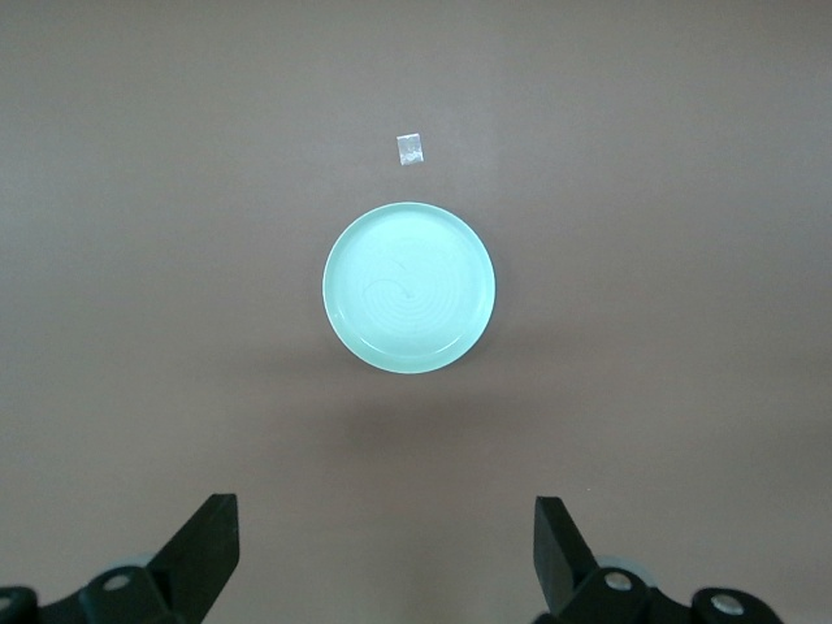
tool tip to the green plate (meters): 0.402
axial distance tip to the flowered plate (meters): flowered plate not visible
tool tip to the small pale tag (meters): 0.440
